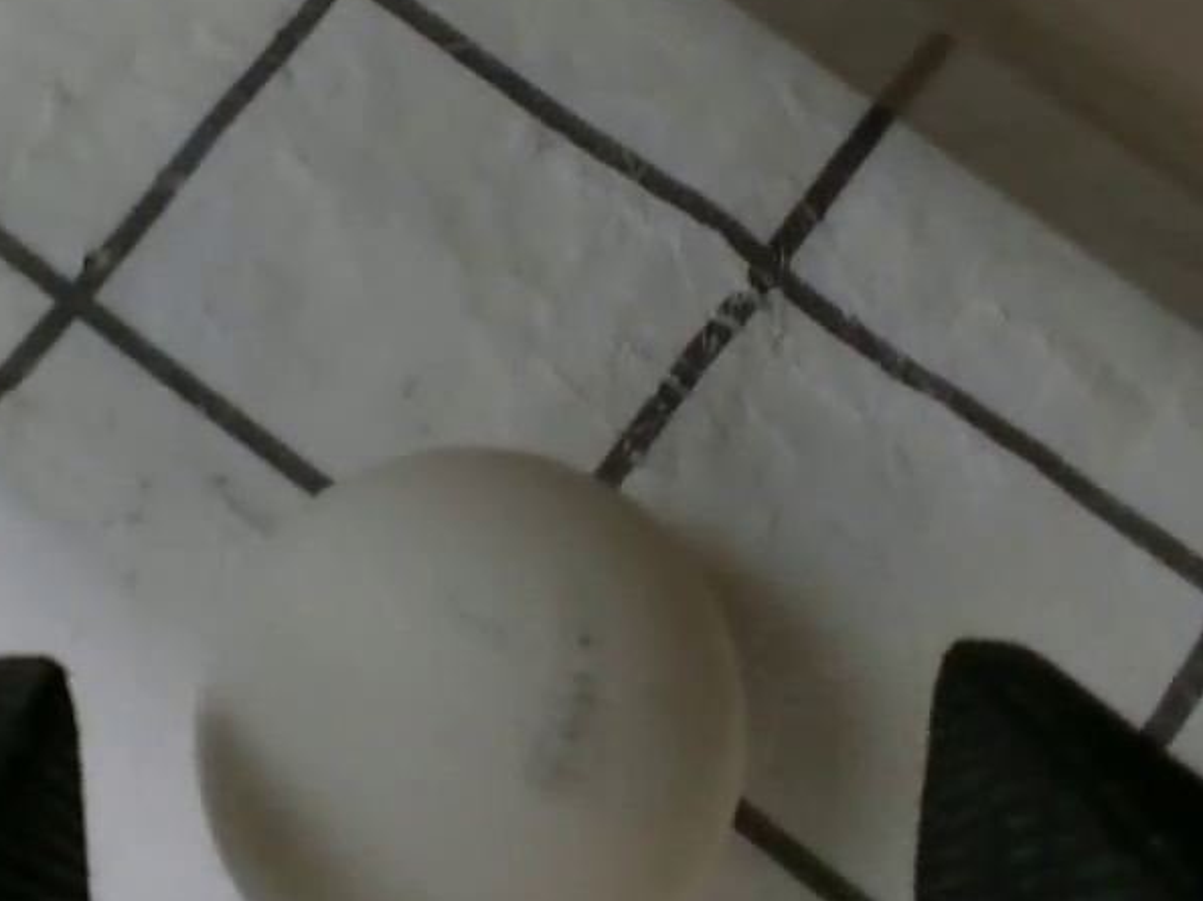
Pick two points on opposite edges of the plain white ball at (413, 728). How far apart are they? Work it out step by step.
Actual span ≈ 3.8 cm
Edge pixels: (199, 728), (744, 728)
Apparent span = 744 − 199 = 545 px
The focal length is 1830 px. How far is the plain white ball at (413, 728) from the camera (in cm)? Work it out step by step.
Distance from the camera = focal length × actual span / apparent span = 1830 × 3.8 / 545 = 12.8 cm
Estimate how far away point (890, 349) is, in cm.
16.2
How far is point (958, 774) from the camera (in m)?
0.111
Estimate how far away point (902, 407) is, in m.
0.161
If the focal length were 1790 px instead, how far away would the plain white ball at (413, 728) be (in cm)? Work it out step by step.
Distance from the camera = focal length × actual span / apparent span = 1790 × 3.8 / 545 = 12.5 cm
